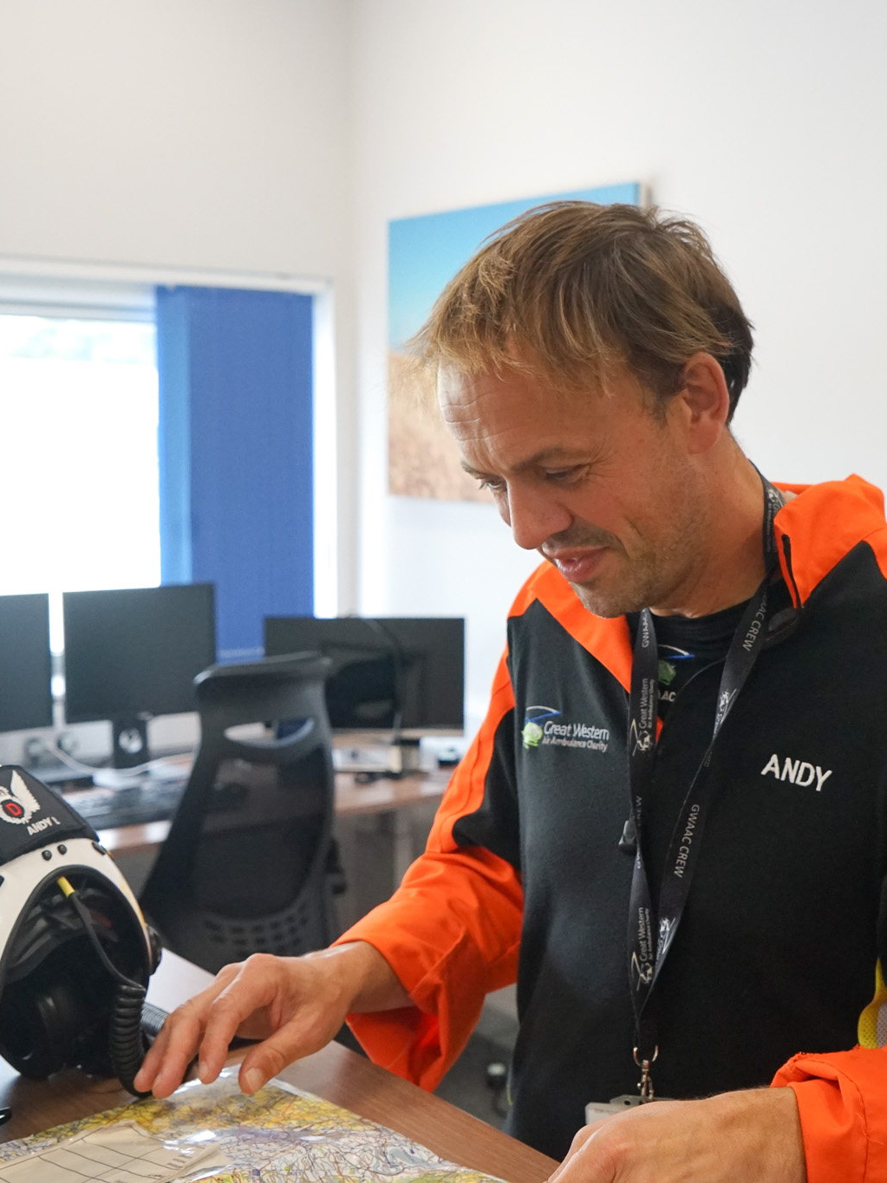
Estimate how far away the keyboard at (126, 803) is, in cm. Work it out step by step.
Edge pixels: (67, 801), (187, 781)
True size ≈ 30.1 cm
Size in the image = √((187 − 67)² + (801 − 781)²) = 122 px
Focal length ≈ 1400 px
Distance from the camera = focal length × true size ÷ size in the image = 1400 × 30.1 ÷ 122 = 345.4 cm
